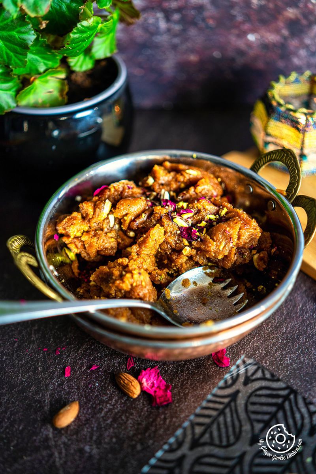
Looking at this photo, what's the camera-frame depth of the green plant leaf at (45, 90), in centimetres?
approx. 43.4 centimetres
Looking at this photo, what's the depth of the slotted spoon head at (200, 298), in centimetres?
approx. 39.1 centimetres
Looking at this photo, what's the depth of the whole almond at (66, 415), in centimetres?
approx. 36.1 centimetres
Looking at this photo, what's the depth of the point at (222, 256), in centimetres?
approx. 38.6 centimetres
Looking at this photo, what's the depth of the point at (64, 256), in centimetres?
approx. 40.3 centimetres
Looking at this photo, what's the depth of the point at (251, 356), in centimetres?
approx. 39.3 centimetres
